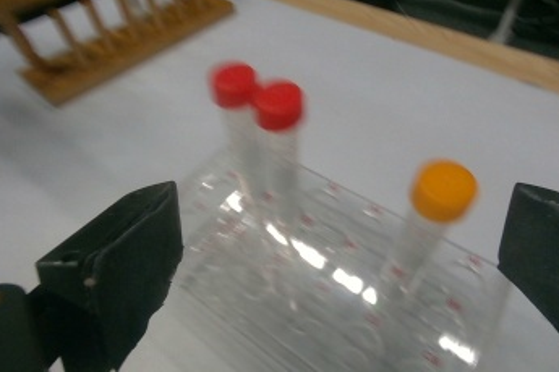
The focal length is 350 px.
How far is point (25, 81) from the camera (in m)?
0.365
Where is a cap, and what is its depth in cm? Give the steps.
Location: (444, 190)
Endpoints: (425, 217), (460, 165)
Size in the image = √((460 - 425)² + (217 - 165)²) = 63 px
Real size ≈ 2.2 cm
Distance from the camera = focal length × real size / size in the image = 350 × 2.2 / 63 = 12.2 cm
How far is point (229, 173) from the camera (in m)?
0.186
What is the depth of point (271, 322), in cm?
19.3
